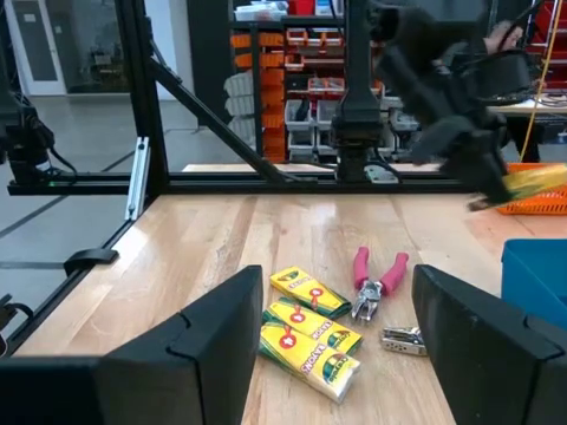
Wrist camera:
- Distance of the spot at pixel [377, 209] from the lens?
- About 627 mm from the camera.
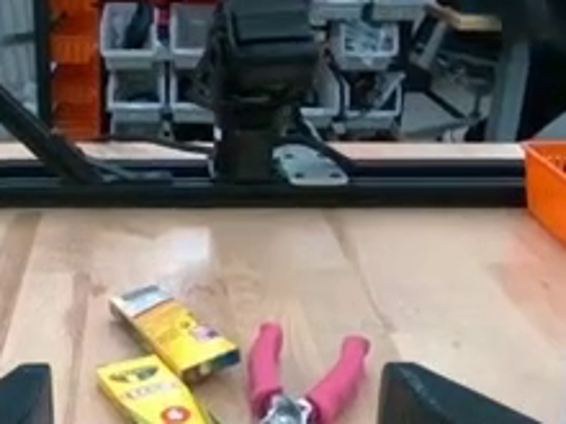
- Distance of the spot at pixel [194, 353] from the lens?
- About 454 mm from the camera.
